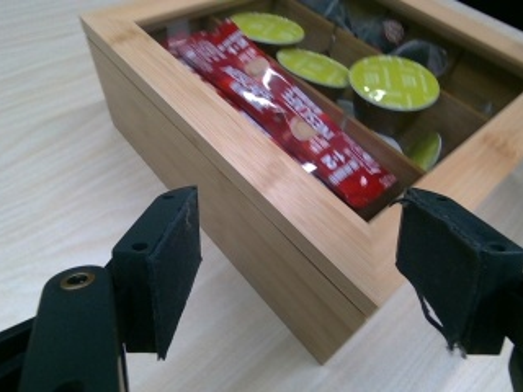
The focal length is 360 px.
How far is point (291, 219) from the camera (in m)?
0.136
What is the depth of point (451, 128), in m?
0.223
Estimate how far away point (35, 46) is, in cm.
33.2
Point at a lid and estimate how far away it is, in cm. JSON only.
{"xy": [393, 82], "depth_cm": 20.9}
